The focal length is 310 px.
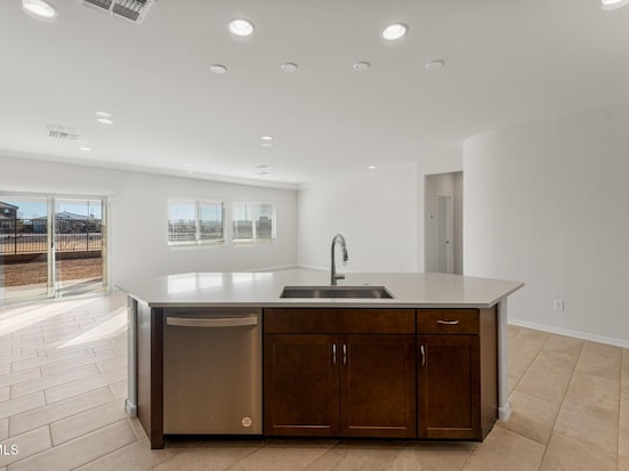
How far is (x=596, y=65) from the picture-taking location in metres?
2.62

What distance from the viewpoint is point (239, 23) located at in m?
1.97

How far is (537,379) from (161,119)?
467cm

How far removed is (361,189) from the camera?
8039mm

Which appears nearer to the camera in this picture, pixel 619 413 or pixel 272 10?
pixel 272 10

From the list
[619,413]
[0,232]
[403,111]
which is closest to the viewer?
[619,413]

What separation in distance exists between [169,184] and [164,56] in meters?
5.22

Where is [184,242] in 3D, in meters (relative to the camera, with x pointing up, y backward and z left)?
(-0.16, -7.47, 3.16)

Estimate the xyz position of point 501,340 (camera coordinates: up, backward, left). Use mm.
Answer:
(-707, -2148, -1257)

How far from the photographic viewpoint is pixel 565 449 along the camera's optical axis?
190 cm

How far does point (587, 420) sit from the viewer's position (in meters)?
2.19

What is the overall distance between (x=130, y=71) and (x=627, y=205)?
16.5ft

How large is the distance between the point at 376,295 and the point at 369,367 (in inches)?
21.7

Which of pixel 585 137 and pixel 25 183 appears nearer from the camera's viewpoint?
pixel 585 137

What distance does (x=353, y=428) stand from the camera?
6.06ft

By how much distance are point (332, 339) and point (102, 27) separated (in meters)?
2.46

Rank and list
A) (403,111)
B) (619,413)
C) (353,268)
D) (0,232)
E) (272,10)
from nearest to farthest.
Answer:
(272,10)
(619,413)
(403,111)
(0,232)
(353,268)

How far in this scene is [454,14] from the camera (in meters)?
1.92

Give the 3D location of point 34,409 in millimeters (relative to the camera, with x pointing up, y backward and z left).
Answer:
(-1276, -2220, 2048)

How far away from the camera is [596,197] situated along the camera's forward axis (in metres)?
3.62

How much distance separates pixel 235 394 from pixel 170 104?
2897mm

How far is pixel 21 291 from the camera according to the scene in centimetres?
526

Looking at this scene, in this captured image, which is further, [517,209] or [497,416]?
[517,209]
